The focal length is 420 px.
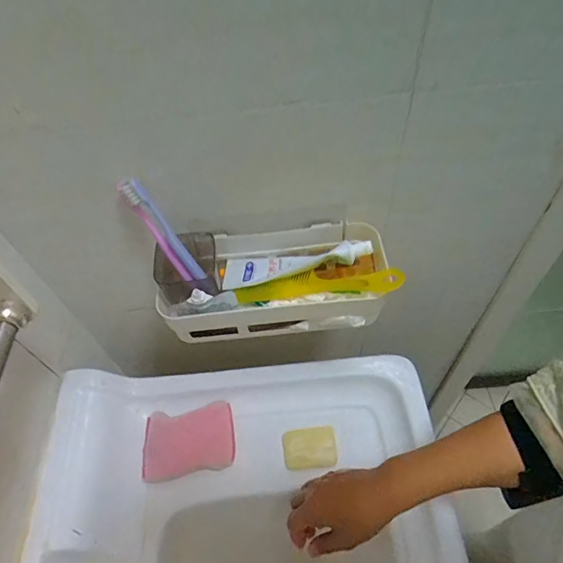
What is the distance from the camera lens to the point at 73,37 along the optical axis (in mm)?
362

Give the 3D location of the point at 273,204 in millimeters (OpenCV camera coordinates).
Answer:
(-9, -87, 480)

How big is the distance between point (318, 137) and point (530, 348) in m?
0.976

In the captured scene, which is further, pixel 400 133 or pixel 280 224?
pixel 280 224

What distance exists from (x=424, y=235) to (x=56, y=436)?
53.4cm

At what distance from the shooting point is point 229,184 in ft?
1.518

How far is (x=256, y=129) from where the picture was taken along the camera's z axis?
414mm

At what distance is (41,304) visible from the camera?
580 millimetres

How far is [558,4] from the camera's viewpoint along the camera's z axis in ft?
0.959

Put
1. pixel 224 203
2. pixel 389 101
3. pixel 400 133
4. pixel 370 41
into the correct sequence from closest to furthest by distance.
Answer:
pixel 370 41 → pixel 389 101 → pixel 400 133 → pixel 224 203

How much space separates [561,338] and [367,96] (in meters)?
0.975

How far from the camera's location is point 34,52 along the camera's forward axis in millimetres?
367

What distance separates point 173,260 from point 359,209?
8.81 inches

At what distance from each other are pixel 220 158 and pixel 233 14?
0.137 metres

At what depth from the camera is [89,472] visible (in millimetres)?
517

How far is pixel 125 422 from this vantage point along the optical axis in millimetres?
561

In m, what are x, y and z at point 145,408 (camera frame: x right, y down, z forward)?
(-0.186, 0.174, 0.579)

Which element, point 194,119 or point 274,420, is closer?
point 194,119

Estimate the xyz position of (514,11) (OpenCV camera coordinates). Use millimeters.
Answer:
(166, -193, 303)

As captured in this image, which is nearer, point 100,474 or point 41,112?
point 41,112

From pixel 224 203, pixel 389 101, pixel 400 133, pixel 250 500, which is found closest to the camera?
pixel 389 101

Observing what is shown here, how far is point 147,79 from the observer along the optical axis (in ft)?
1.257

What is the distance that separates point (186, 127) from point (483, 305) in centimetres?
57.7
